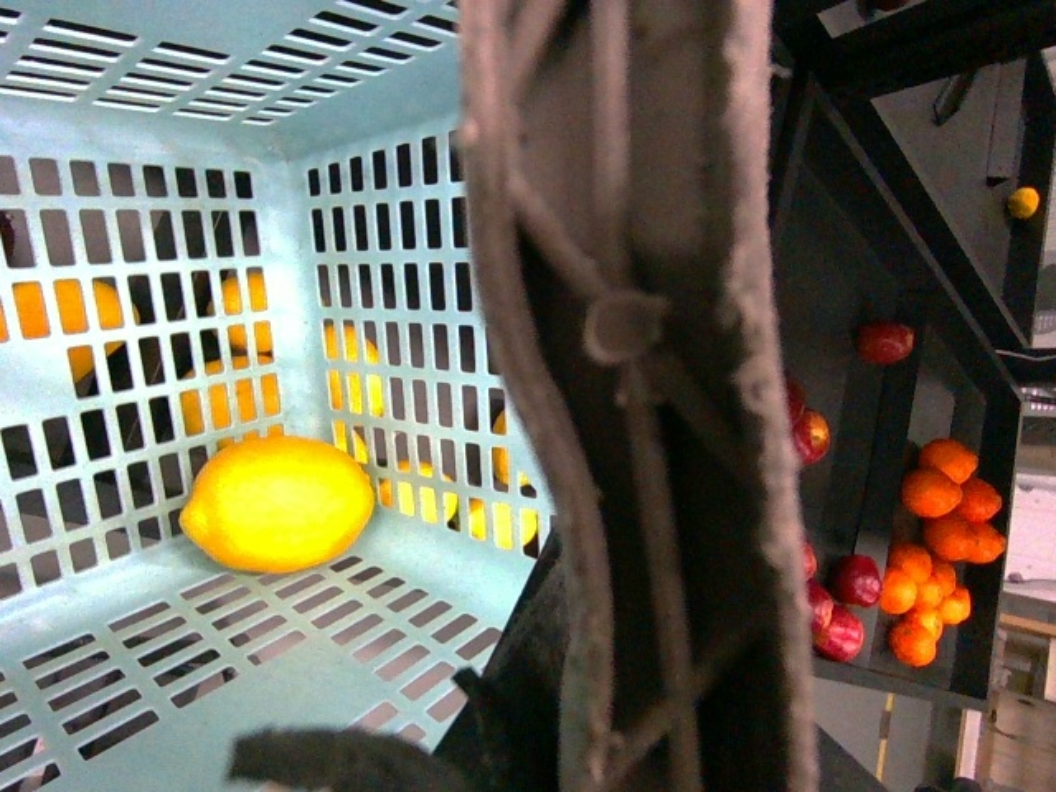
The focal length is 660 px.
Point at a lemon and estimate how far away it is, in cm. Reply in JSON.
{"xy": [278, 504], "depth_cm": 29.0}
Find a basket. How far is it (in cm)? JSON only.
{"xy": [332, 134], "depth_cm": 29.2}
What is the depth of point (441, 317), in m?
0.292
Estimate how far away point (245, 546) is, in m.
0.288
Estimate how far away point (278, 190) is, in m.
0.315
